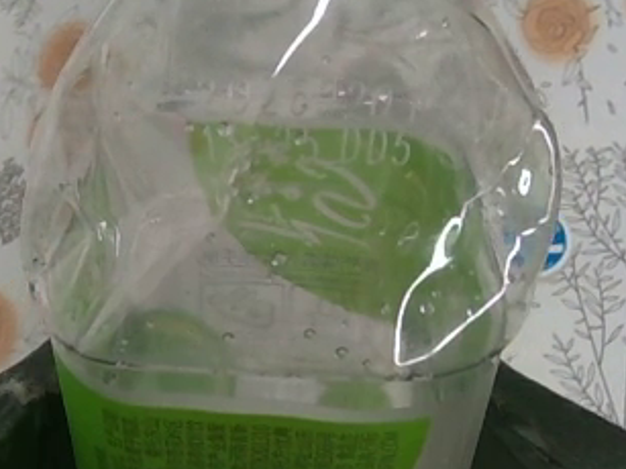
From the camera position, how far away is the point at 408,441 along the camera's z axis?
8.2 cm

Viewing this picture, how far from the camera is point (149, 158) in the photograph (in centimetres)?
7.9

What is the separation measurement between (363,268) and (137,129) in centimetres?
2.7

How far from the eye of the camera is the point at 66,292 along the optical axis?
0.08 metres

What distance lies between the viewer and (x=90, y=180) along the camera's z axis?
0.268ft

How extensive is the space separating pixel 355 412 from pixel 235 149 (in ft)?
0.09

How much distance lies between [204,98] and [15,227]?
0.36 metres

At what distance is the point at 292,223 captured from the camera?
0.07 meters

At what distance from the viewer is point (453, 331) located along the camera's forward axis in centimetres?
7.7

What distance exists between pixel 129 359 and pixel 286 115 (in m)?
0.03

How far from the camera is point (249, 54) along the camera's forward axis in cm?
7.3

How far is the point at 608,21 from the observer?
336 mm

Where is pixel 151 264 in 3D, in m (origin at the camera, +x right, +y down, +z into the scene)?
(-0.016, 0.003, 0.077)

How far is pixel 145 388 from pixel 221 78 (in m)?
0.03

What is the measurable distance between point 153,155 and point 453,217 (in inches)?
1.18

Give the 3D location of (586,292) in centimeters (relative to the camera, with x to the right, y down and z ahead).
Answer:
(10.8, 2.3, 32.4)

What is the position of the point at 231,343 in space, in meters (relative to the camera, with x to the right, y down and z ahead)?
(-0.008, 0.010, 0.076)

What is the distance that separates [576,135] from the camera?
0.33 m
